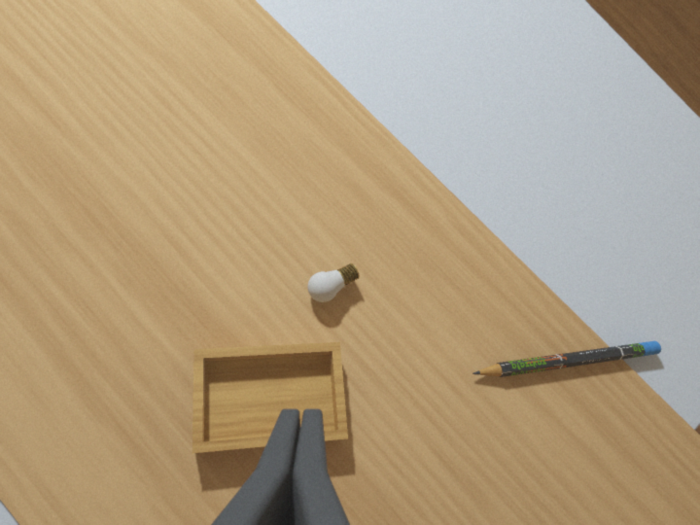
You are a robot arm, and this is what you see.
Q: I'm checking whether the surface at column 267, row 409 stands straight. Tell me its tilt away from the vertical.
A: 90 deg.
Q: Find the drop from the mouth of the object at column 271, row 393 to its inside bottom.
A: 1.1 cm.
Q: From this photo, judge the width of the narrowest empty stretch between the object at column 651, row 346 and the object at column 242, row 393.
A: 8.9 cm.
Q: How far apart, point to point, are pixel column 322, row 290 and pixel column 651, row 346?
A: 24.0 cm.
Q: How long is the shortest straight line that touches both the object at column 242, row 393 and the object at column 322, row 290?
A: 2.8 cm.
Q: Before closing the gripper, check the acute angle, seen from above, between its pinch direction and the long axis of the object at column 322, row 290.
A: 31 deg.
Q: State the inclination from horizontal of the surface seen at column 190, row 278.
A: 0 deg.
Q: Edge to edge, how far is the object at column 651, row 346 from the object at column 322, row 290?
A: 9.7 cm.
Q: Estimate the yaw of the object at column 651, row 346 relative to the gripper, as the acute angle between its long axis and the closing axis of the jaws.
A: 9 deg.
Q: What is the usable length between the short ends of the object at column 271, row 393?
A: 7.5 cm.
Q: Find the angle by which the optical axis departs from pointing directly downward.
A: 24 deg.
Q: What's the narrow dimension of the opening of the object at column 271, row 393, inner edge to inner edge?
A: 4.5 cm.
